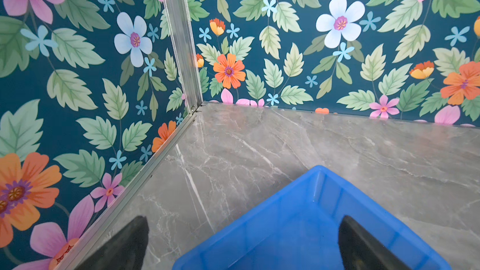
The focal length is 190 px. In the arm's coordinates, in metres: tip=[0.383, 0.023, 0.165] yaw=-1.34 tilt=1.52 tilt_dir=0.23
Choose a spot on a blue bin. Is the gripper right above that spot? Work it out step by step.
Blue bin: pixel (293, 229)
Going straight down, the gripper lands: below the picture
Gap right in the picture ≈ 0.056 m
Gap up in the picture ≈ 0.087 m
Picture right, in the arm's axes = (cos(yaw), sin(yaw)) = (cos(-1.34), sin(-1.34)) = (0.229, -0.973)
Picture up, in the arm's axes = (-sin(yaw), cos(yaw)) = (0.973, 0.229)
Move = gap right × picture right + gap up × picture up = 0.056 × (0.229, -0.973) + 0.087 × (0.973, 0.229) = (0.097, -0.035) m
Goal = tip + move = (0.383, 0.023) + (0.097, -0.035) = (0.480, -0.012) m
Length of the move = √(0.097² + (-0.035)²) = 0.103 m
Lined up (within 0.02 m)? 0.103 ≥ 0.02, so no
